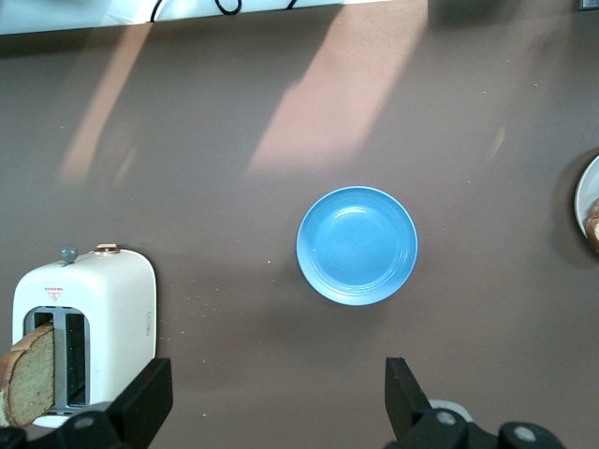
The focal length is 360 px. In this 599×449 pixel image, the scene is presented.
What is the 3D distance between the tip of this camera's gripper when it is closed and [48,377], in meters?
0.467

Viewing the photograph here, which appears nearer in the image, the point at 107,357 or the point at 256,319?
the point at 107,357

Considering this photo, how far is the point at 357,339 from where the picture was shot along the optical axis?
0.636 m

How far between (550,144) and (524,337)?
335 millimetres

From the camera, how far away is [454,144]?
1.995 feet

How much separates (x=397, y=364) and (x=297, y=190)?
49.2cm

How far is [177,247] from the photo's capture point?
0.629 meters

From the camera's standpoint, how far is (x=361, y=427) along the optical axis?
64.8 centimetres

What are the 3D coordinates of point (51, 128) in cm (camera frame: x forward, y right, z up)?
(61.7, -43.1, 17.1)

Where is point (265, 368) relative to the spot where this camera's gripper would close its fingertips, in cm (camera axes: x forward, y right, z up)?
(47.9, -5.6, -18.7)

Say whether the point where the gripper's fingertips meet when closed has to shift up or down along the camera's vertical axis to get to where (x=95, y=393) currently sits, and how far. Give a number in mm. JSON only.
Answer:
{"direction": "down", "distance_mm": 158}

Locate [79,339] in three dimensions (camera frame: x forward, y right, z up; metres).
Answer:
(0.500, -0.311, -0.154)

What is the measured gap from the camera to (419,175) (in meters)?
0.613

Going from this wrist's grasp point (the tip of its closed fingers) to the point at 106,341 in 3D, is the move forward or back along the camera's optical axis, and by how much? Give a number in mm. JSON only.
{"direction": "forward", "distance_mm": 316}

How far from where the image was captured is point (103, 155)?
61.9 cm

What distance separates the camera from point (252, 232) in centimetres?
62.5

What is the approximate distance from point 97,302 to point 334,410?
43.5 cm

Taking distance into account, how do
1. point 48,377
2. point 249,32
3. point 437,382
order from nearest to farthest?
1. point 48,377
2. point 249,32
3. point 437,382

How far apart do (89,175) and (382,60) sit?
0.536 m

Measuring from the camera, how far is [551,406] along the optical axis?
63.8 cm

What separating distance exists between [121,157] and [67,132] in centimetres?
10.1

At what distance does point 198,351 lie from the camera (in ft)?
2.108

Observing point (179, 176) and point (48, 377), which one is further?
point (179, 176)

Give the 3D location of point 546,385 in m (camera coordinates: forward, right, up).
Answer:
(0.636, 0.431, -0.279)

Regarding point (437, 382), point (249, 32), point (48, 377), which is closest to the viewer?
point (48, 377)

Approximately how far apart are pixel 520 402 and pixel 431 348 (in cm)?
18.9

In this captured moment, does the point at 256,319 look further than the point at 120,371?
Yes
